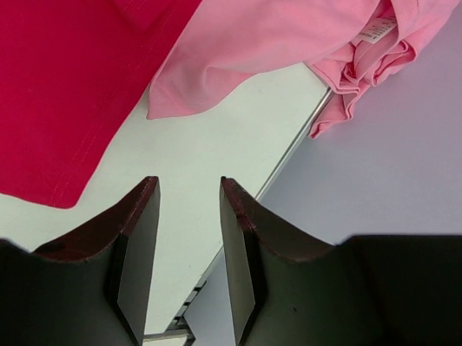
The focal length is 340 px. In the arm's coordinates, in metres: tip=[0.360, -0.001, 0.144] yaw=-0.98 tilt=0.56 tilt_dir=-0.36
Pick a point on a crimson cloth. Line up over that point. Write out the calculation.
Crimson cloth: at (25, 42)
Where the gripper would land: (105, 79)
Gap right in the picture ≈ -0.048 m
Gap up in the picture ≈ 0.034 m
Picture right, in the arm's axes = (cos(yaw), sin(yaw)) = (cos(-0.98), sin(-0.98)) = (0.557, -0.830)
Picture up, in the arm's axes = (-sin(yaw), cos(yaw)) = (0.830, 0.557)
Move = gap right × picture right + gap up × picture up = -0.048 × (0.557, -0.830) + 0.034 × (0.830, 0.557) = (0.001, 0.059) m
New position = tip + move = (0.360, -0.001) + (0.001, 0.059) = (0.361, 0.058) m
Length of the move = √(0.001² + 0.059²) = 0.059 m
Lined up before moving (within 0.02 m)? 0.059 ≥ 0.02, so no
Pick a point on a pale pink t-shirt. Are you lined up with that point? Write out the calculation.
Pale pink t-shirt: at (295, 8)
Where the gripper would land: (105, 79)
Gap right in the picture ≈ 0.153 m
Gap up in the picture ≈ 0.040 m
Picture right, in the arm's axes = (cos(yaw), sin(yaw)) = (cos(-0.98), sin(-0.98)) = (0.557, -0.830)
Picture up, in the arm's axes = (-sin(yaw), cos(yaw)) = (0.830, 0.557)
Move = gap right × picture right + gap up × picture up = 0.153 × (0.557, -0.830) + 0.040 × (0.830, 0.557) = (0.118, -0.105) m
New position = tip + move = (0.360, -0.001) + (0.118, -0.105) = (0.478, -0.106) m
Length of the move = √(0.118² + (-0.105)²) = 0.158 m
Lined up (within 0.02 m)? 0.158 ≥ 0.02, so no
